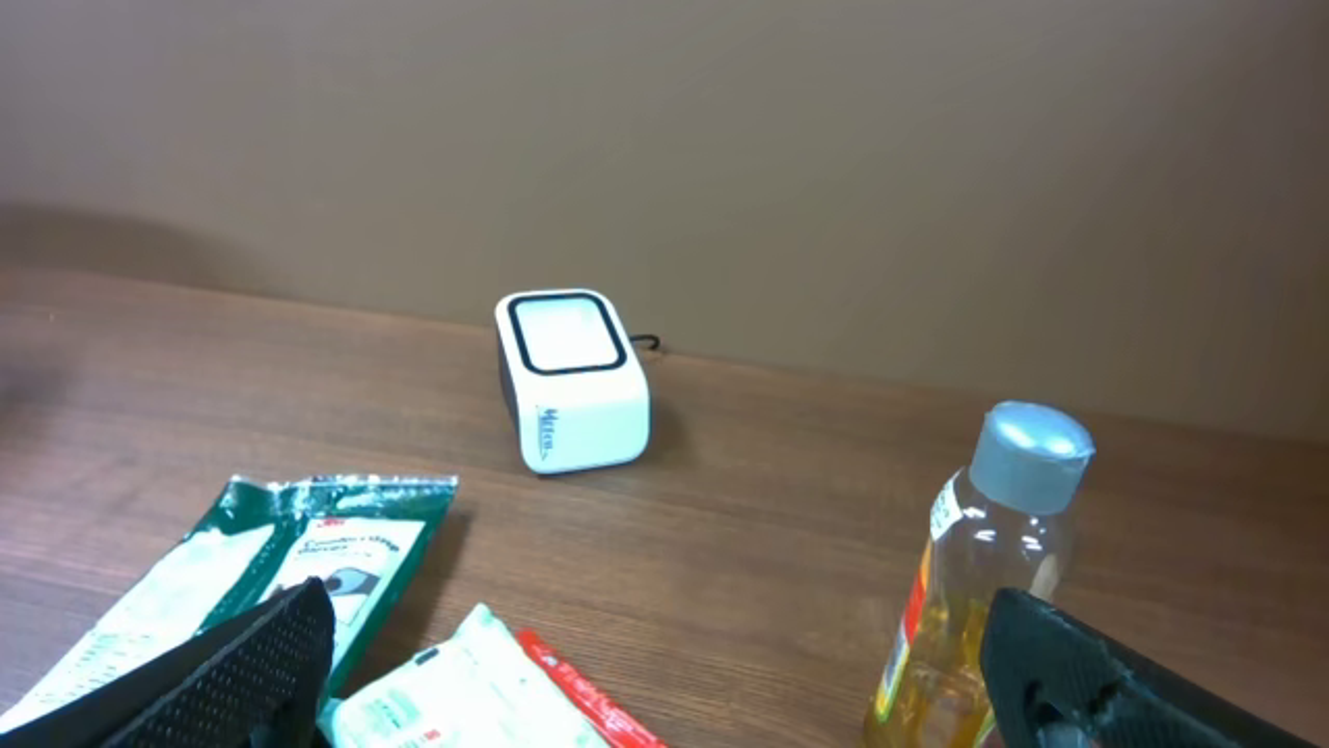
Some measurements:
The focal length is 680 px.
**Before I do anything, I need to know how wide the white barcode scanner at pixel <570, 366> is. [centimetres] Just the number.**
9.1

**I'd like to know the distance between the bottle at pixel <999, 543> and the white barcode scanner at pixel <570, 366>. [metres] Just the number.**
0.293

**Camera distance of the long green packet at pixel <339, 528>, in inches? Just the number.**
13.7

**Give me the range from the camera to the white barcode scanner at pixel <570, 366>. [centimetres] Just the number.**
44.8

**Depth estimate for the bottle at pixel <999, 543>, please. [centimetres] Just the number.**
21.7

